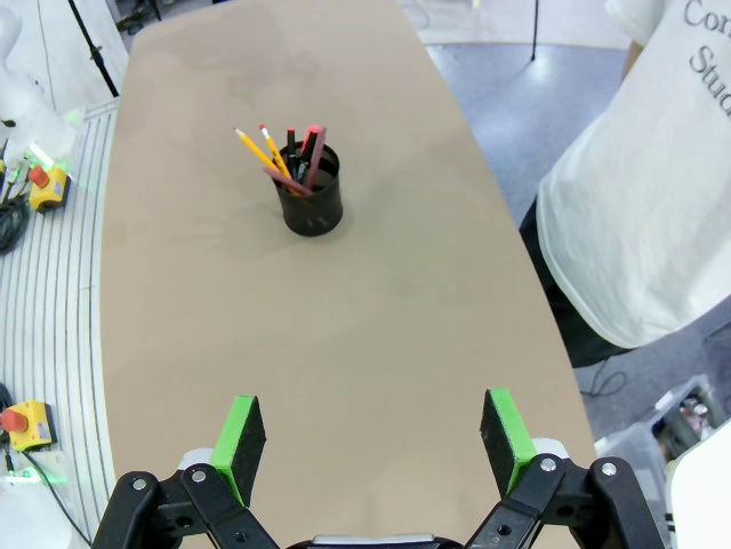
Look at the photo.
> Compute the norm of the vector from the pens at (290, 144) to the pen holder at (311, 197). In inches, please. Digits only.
2.8
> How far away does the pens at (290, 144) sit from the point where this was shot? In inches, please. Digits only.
18.4
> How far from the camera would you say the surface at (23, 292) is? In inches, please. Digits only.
25.6
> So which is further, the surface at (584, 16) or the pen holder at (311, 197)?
surface at (584, 16)
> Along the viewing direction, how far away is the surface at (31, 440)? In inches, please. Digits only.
19.3
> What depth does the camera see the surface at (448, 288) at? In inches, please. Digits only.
20.6
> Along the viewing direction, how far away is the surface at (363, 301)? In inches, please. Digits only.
20.3
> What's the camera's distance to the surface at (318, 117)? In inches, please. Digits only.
24.7
